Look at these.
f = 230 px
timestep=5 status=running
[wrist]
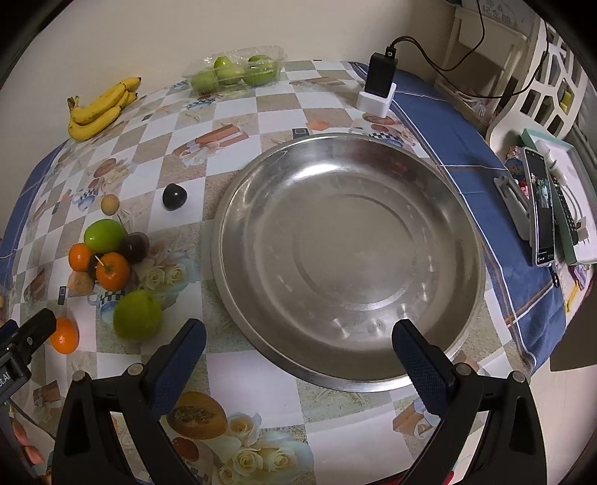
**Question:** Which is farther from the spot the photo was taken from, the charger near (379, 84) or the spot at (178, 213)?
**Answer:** charger near (379, 84)

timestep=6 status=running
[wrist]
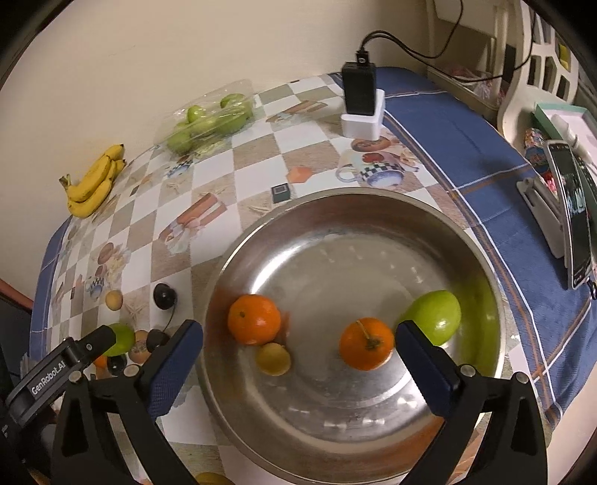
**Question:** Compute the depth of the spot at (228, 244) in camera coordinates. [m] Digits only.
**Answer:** 0.235

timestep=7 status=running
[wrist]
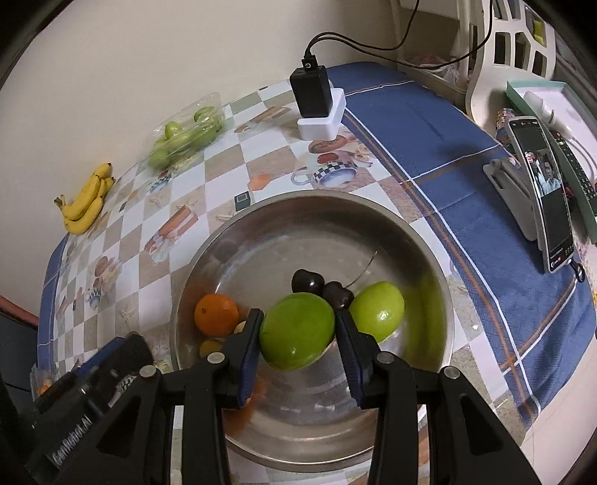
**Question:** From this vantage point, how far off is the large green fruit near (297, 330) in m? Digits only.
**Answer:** 0.099

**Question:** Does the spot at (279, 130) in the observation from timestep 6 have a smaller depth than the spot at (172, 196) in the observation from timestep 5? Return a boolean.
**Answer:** False

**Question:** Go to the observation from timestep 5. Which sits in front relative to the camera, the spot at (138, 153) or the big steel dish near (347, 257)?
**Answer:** big steel dish near (347, 257)

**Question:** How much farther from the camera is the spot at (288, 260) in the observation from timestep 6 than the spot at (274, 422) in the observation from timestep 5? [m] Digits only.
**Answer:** 0.071

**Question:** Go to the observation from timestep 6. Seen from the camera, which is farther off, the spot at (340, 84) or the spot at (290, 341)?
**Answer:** spot at (340, 84)

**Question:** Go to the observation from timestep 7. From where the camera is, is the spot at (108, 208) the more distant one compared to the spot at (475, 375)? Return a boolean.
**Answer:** True

